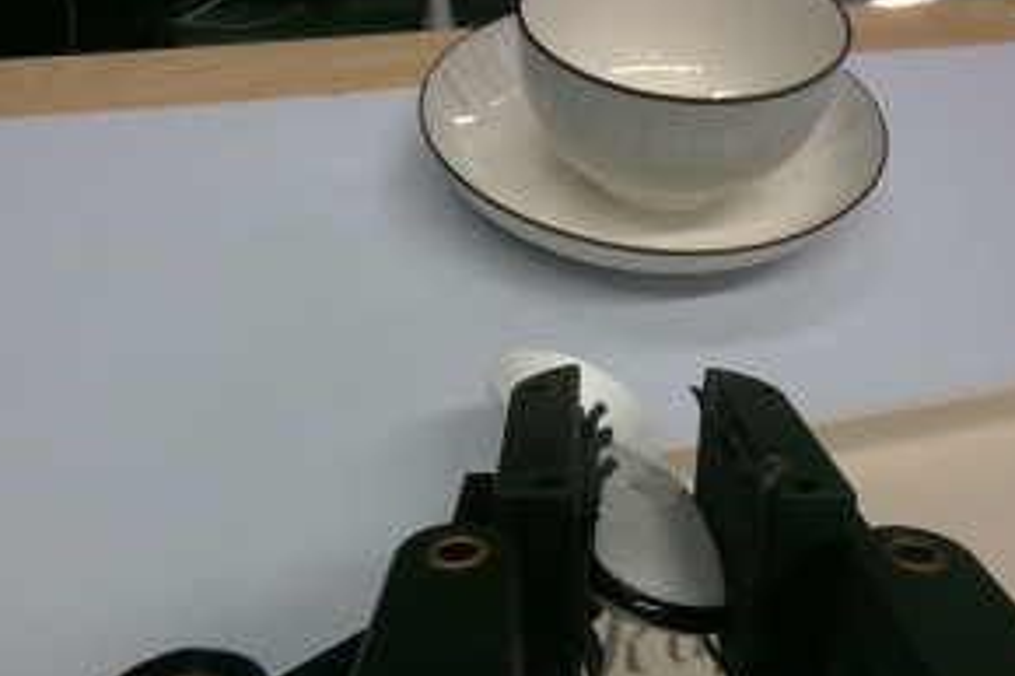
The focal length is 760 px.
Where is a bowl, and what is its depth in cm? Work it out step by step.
Pixel: (712, 103)
Opposite edges: (530, 99), (827, 99)
Apparent span = 827 − 530 = 297 px
True span ≈ 9.6 cm
Distance from the camera = focal length × true span ÷ apparent span = 760 × 9.6 ÷ 297 = 24.6 cm
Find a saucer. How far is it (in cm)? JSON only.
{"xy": [523, 187], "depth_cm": 30.0}
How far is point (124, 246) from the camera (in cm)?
27.8
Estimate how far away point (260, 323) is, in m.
0.258
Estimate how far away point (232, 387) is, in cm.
24.0
